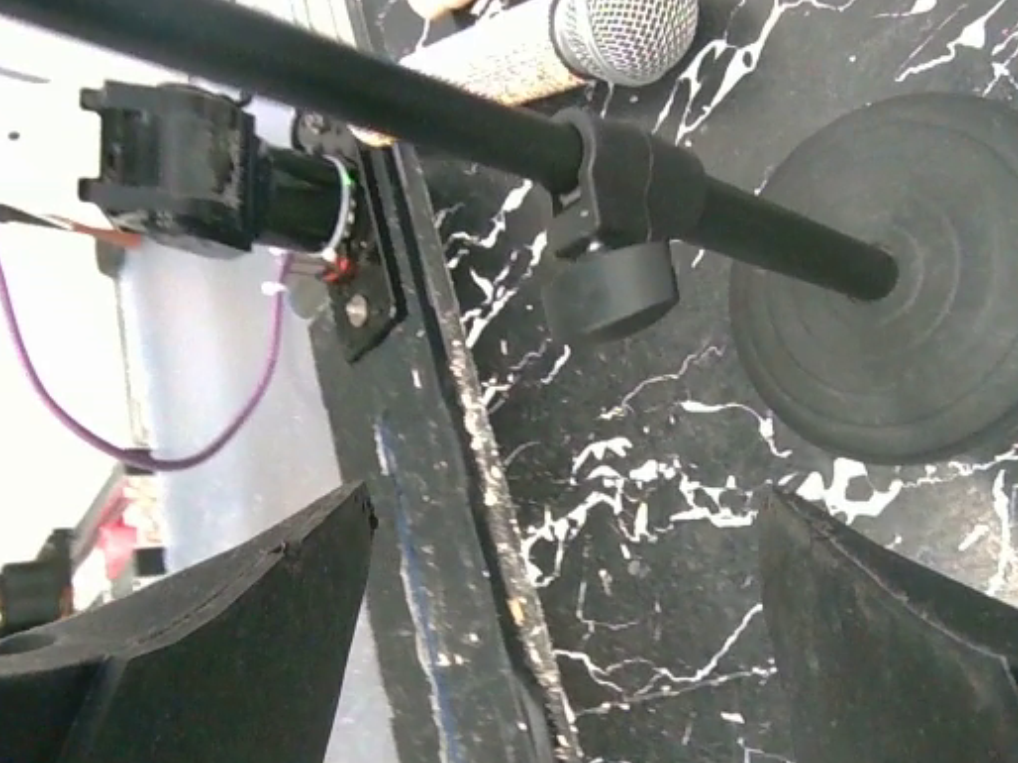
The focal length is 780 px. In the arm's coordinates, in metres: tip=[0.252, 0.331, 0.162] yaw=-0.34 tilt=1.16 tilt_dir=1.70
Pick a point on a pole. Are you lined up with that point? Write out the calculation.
Pole: at (333, 84)
Where the gripper would land if lowered vertically: (890, 489)
Offset right in the picture ≈ 0.006 m (measured parallel to the ground, though from here the point appears left of the landing spot)
Offset up in the picture ≈ 0.063 m
Picture right, in the arm's axes = (cos(yaw), sin(yaw)) = (cos(-0.34), sin(-0.34)) = (0.943, -0.333)
Picture up, in the arm's axes = (-sin(yaw), cos(yaw)) = (0.333, 0.943)
Move = offset right × picture right + offset up × picture up = 0.006 × (0.943, -0.333) + 0.063 × (0.333, 0.943) = (0.027, 0.057) m
New position = tip + move = (0.252, 0.331) + (0.027, 0.057) = (0.279, 0.388) m
Distance to move = √(0.027² + 0.057²) = 0.063 m
Lined up (within 0.02 m)? 0.063 ≥ 0.02, so no
